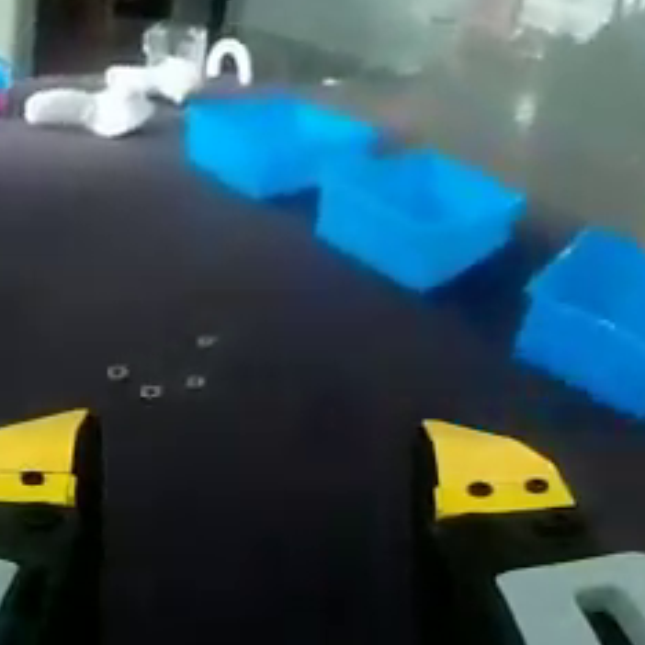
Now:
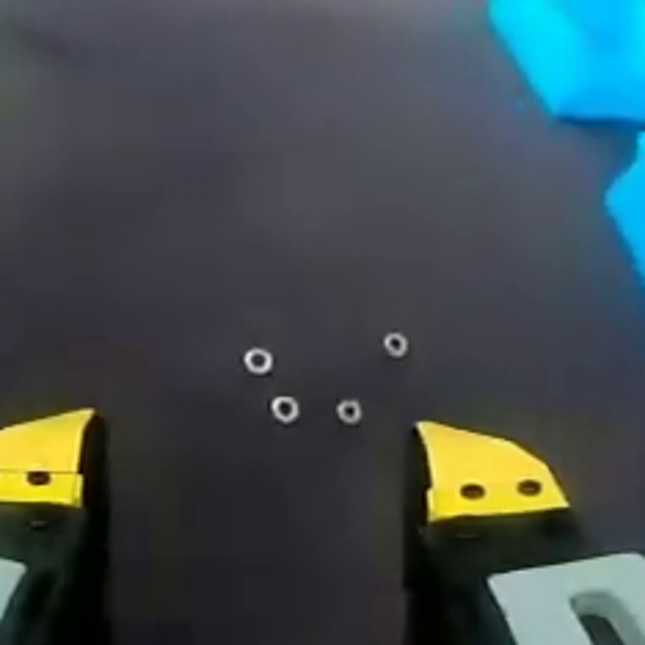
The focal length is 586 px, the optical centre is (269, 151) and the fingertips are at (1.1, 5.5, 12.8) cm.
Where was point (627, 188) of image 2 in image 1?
[327, 216]
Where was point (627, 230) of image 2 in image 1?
[340, 243]
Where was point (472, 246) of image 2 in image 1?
[231, 285]
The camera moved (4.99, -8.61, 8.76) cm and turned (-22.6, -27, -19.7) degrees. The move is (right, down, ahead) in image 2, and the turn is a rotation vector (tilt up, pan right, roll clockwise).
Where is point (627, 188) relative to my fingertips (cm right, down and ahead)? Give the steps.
Same point in image 1: (327, 216)
Lens distortion: large, but it mostly cancels out here
Without the rotation = (327, 216) rotated by (22.6, 27, 19.7) degrees = (661, 46)
Disparity in y = 46 - 188 = -142 px
Pixels from centre = 46 - 151 = -105 px
Depth = (focal length · move down - pixels from centre · move ahead) / disparity = (586 · (-8.61) - (-105) · 8.76) / (-142) = (-5045.46 - (-919.8)) / (-142) = -4125.66 / (-142) = 29.1 cm
Right of the camera ≈ 20.5 cm
Down from the camera ≈ 2.1 cm
Offset = (right, down, depth) - fingertips = (20.5, 2.1, 29.1) - (1.1, 5.5, 12.8) = (19.4, -3.4, 16.3) cm
If I closed now, would that point be between the fingertips? no
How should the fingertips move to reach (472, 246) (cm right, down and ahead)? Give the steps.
Same point in image 1: (231, 285)
Lens distortion: small
Without the rotation = (231, 285) rotated by (22.6, 27, 19.7) degrees = (513, 81)
Disparity in y = 81 - 246 = -165 px
Pixels from centre = 81 - 151 = -70 px
Depth = (focal length · move down - pixels from centre · move ahead) / disparity = (586 · (-8.61) - (-70) · 8.76) / (-165) = (-5045.46 - (-613.2)) / (-165) = -4432.26 / (-165) = 26.9 cm
Right of the camera ≈ 9.8 cm
Down from the camera ≈ 4.6 cm
Offset = (right, down, depth) - fingertips = (9.8, 4.6, 26.9) - (1.1, 5.5, 12.8) = (8.7, -0.9, 14.1) cm
If I closed now, would that point be between the fingertips? no
